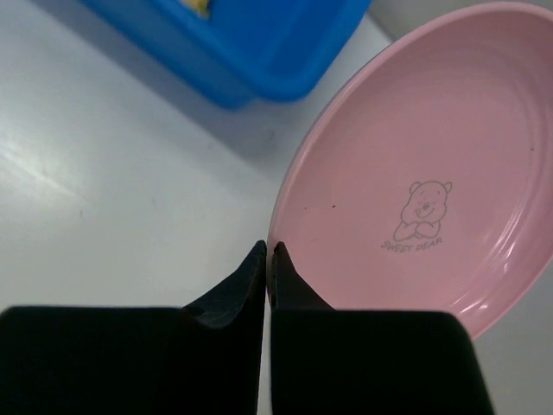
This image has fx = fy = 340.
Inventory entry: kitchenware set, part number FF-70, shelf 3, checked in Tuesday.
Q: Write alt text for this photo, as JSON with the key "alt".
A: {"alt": "A black gripper at the rim of a pink plate with a bear drawing, with a blue container behind it on a pale surface"}
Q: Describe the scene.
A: A black gripper reaches in from the bottom edge and is at the rim of a pink plate with a cartoon bear printed on it. A blue plastic container with something yellow in it sits on a pale surface at the top. The background is blurry.
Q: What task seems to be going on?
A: The gripper seems to be picking up or placing a pink plate.
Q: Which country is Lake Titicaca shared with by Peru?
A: Peru shares Lake Titicaca with Bolivia.
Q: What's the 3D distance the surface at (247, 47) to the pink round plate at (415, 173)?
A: 352 millimeters
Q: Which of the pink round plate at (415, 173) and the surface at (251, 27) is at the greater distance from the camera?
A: The surface at (251, 27)
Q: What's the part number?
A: The part number is FF-70.
